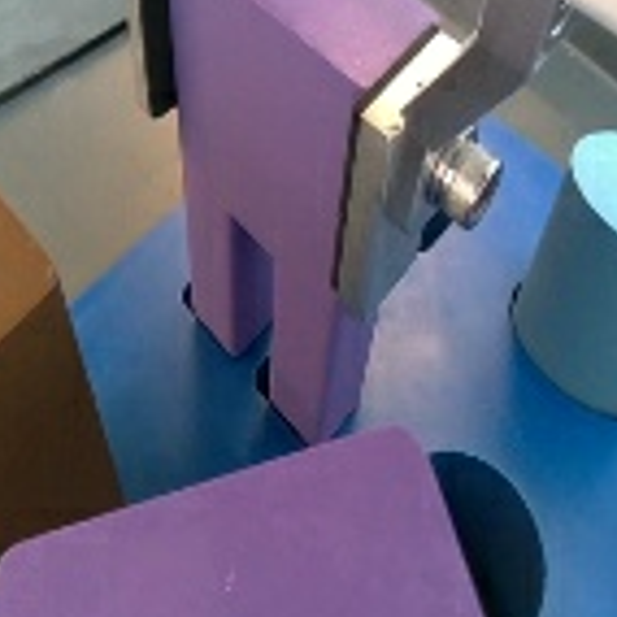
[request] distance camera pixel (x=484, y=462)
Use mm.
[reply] 196 mm
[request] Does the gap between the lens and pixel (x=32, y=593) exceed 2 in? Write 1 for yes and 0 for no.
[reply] 1
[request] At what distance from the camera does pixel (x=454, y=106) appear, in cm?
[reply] 10.6 cm
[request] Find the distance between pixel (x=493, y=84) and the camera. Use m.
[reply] 0.103 m
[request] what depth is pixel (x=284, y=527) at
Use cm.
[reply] 7.8 cm
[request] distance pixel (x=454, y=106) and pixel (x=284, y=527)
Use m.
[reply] 0.056 m
